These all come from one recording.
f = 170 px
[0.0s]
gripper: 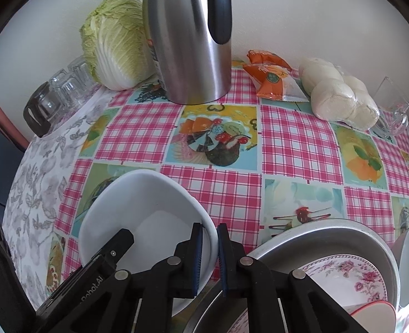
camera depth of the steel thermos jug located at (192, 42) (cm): 18
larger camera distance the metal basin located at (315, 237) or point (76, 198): point (76, 198)
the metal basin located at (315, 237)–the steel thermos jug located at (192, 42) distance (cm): 25
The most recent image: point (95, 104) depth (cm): 32
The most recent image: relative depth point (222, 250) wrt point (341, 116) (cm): -12
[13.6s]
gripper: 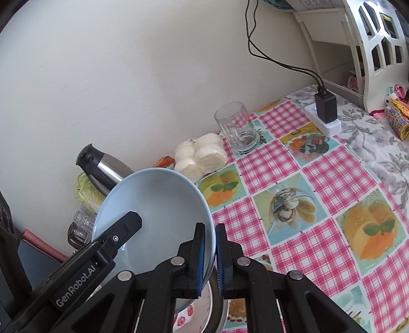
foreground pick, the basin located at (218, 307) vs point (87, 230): basin located at (218, 307)
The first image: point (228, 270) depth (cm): 7
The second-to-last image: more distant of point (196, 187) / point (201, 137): point (201, 137)
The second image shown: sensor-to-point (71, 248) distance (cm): 101
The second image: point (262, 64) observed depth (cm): 49
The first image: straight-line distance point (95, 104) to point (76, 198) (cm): 23
